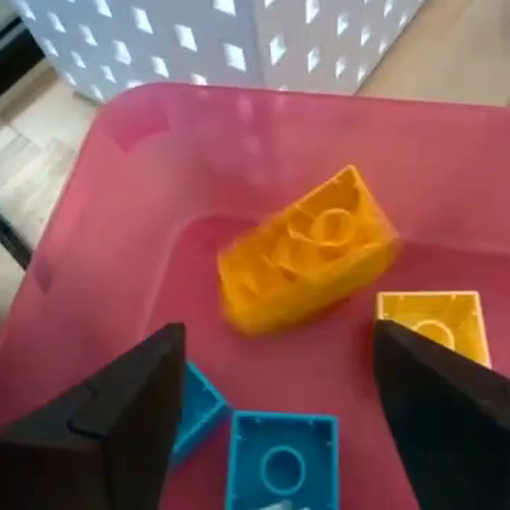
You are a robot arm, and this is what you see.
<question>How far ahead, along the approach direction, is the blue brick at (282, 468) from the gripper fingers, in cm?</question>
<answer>1.0cm</answer>
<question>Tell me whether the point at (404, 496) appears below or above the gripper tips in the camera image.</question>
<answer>below</answer>
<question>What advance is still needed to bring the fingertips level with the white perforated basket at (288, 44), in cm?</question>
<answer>6.6cm</answer>
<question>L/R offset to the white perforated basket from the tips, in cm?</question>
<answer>right 0.5cm</answer>
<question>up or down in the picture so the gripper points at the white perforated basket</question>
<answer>up</answer>
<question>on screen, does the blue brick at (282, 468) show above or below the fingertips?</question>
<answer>below</answer>
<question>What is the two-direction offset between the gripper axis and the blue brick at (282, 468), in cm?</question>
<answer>right 0.2cm, down 4.9cm</answer>
